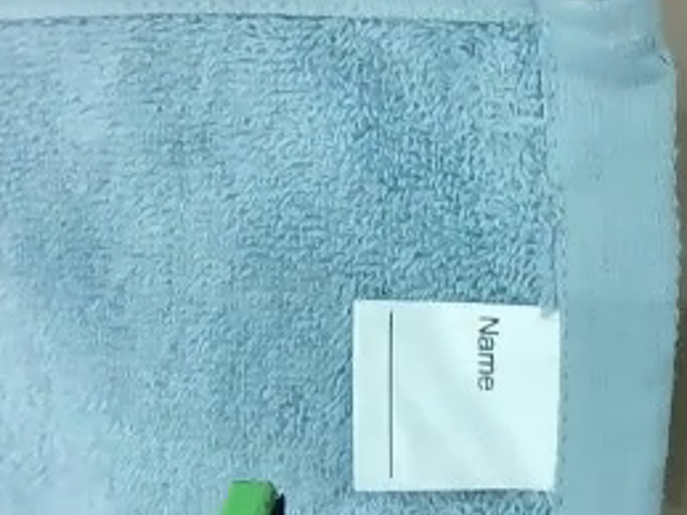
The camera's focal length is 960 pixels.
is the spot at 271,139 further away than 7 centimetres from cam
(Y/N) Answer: Y.
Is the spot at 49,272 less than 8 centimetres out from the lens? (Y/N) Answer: N.
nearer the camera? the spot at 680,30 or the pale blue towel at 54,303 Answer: The spot at 680,30 is the nearer one.
